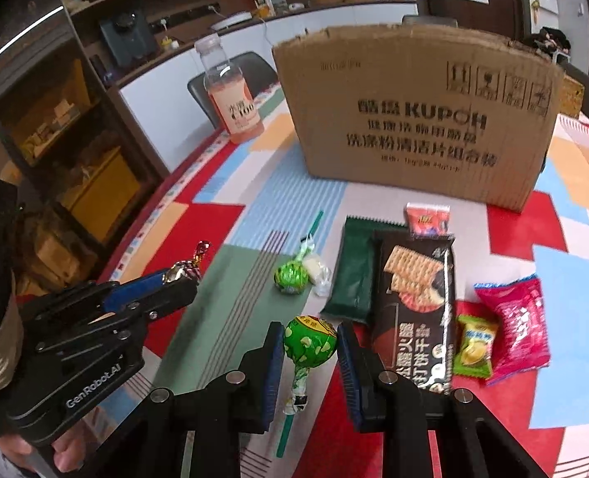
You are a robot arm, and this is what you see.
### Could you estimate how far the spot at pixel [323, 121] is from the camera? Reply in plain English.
The depth is 0.208 m.

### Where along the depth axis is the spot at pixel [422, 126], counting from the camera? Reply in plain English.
Depth: 0.169 m.

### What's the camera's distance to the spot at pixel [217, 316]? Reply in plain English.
Approximately 0.205 m.

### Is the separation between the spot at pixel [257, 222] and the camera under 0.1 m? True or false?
false

